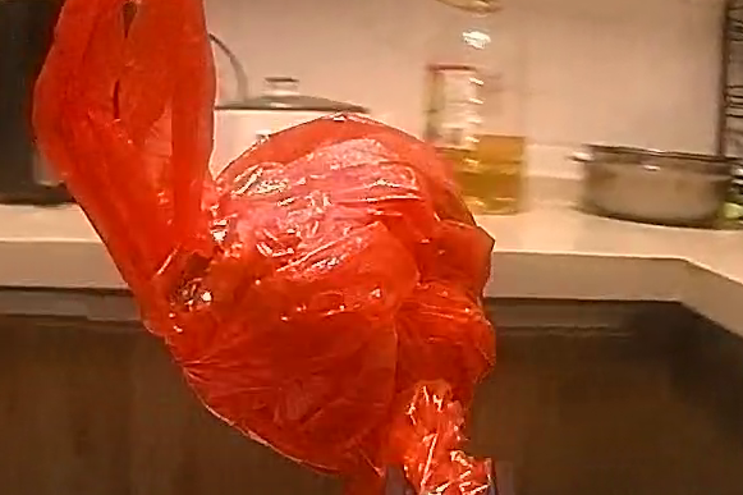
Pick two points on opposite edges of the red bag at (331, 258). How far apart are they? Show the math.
Physical size ≈ 6.5 cm
Edge pixels: (184, 381), (448, 163)
Size in pixels = √((448 − 184)² + (381 − 163)²) = 342 px
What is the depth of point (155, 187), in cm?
12.7
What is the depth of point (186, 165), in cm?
12.8
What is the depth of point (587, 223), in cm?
110.3
